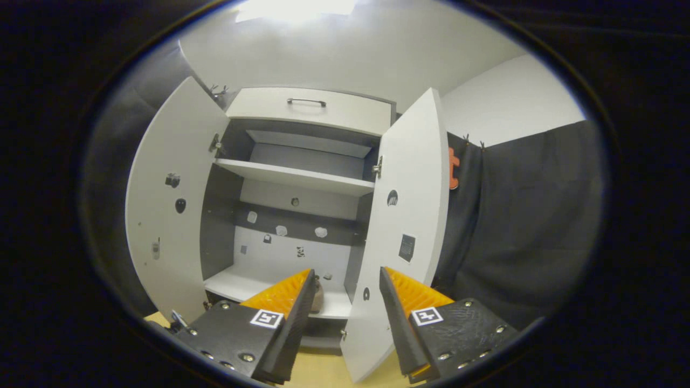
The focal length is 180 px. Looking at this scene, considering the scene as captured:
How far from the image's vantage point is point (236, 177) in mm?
597

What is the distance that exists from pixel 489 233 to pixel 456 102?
1.964 meters

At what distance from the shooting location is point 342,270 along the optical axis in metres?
0.699

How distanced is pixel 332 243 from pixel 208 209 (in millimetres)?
507

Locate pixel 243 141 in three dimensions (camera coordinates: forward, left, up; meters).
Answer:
(0.562, 0.403, 0.252)

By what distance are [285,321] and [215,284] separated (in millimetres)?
593

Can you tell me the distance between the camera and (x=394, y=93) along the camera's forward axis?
2118mm

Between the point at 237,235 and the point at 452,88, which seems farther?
the point at 452,88

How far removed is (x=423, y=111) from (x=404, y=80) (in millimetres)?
2370

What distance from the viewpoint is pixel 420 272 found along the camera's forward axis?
19.5cm

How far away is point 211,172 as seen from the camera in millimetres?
411

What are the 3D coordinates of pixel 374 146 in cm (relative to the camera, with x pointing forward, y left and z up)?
(56.4, -10.1, 20.1)

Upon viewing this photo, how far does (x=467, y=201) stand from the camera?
0.934 metres

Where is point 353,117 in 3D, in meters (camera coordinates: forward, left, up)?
(0.474, -0.026, 0.281)

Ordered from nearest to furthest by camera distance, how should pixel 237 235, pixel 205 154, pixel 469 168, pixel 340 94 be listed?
pixel 205 154
pixel 340 94
pixel 237 235
pixel 469 168

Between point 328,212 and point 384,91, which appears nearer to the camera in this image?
point 328,212

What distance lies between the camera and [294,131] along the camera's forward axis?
0.514 metres

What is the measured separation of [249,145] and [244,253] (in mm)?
530

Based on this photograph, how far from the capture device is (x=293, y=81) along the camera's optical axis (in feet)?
6.492

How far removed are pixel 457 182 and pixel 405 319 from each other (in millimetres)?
1118

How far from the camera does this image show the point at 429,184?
8.72 inches

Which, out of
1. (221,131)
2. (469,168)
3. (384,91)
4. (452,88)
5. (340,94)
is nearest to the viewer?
(221,131)

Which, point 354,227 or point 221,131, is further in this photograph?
point 354,227
